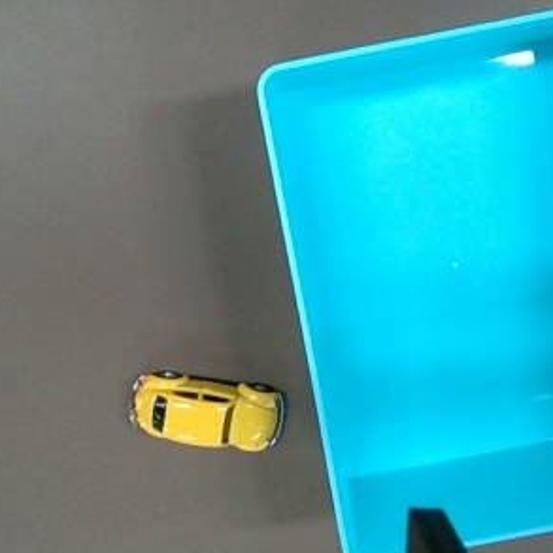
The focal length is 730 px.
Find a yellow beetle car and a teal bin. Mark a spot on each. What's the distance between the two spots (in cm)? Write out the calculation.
Yellow beetle car: at (187, 408), depth ~ 51.7 cm
Teal bin: at (480, 182), depth ~ 51.5 cm
Offset across the image ~ 26.1 cm
Depth offset = 51.7 - 51.5 = 0.2 cm
Straight-line distance = sqrt(offset across the image**2 + depth offset**2) = sqrt(26.1**2 + 0.2**2) = 26.1 cm
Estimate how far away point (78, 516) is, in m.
0.562
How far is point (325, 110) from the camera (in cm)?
50.6
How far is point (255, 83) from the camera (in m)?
0.505
